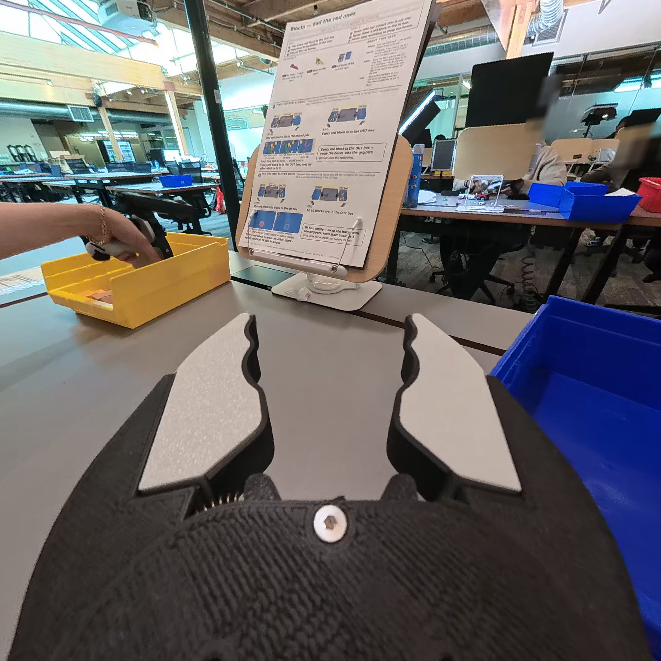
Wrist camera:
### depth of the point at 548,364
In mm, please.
384

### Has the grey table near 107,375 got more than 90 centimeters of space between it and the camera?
no

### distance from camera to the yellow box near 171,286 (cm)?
55.3

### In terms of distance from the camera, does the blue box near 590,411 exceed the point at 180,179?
no

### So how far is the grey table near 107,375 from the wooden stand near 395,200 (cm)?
50.2

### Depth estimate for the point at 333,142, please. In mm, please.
480

